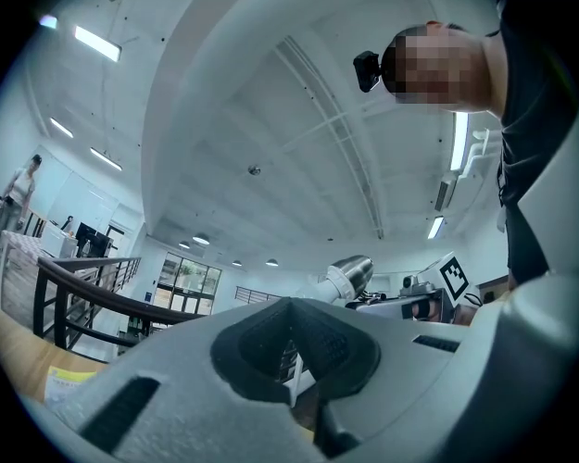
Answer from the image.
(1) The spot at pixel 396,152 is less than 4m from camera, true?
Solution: yes
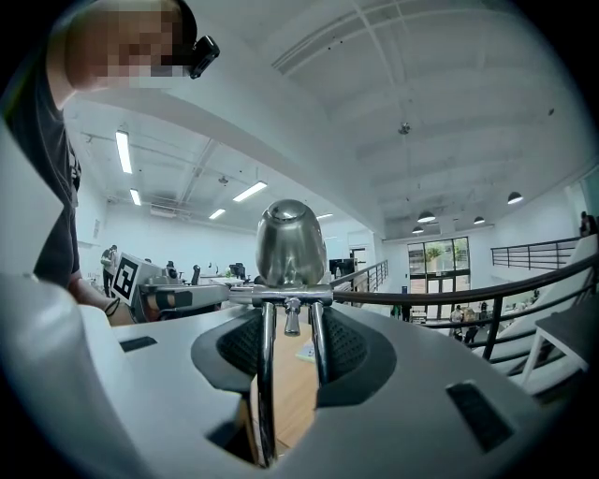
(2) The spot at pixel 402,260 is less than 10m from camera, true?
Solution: yes
